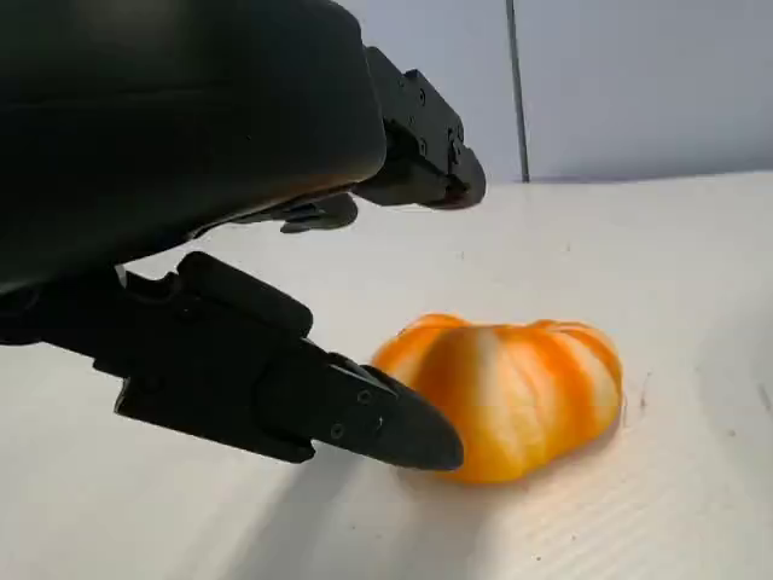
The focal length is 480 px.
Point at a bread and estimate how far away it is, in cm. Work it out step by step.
Position in the image: (509, 390)
Opposite edges: (474, 323), (556, 460)
Span in pixels = √((556 − 474)² + (460 − 323)²) = 160 px
Physical span ≈ 6.2 cm
Depth = focal length × physical span / span in pixels = 480 × 6.2 / 160 = 18.6 cm
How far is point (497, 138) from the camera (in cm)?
49.0
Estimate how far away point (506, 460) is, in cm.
17.0
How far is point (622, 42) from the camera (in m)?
0.395
